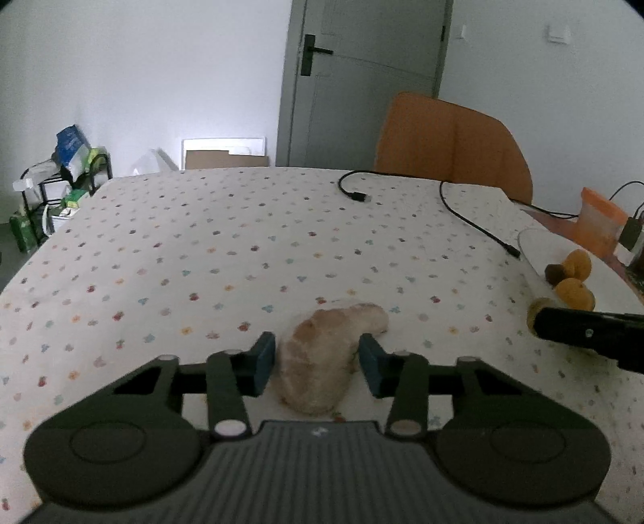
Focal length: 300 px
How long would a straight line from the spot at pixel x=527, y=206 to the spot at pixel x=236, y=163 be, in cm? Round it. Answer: ~135 cm
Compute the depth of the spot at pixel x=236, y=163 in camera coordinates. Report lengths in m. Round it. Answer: ~1.45 m
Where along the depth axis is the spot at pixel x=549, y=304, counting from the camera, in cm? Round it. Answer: ~14 cm
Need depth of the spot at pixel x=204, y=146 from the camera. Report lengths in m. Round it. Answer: ~1.41 m
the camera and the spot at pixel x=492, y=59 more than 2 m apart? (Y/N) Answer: N
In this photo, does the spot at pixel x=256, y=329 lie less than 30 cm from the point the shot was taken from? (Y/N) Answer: Y
